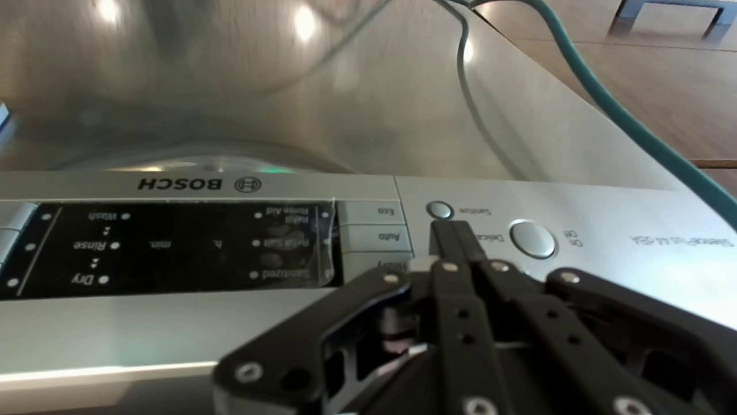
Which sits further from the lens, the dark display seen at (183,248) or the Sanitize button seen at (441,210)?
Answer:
Sanitize button
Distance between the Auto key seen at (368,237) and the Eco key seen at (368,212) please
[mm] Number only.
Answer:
15
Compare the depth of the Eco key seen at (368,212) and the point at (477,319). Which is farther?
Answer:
Eco key seen at (368,212)
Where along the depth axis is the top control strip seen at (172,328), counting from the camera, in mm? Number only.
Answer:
141
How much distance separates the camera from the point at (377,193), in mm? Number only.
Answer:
197
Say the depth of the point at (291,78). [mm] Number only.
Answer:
363
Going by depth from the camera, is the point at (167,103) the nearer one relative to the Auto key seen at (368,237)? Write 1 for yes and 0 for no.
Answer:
0
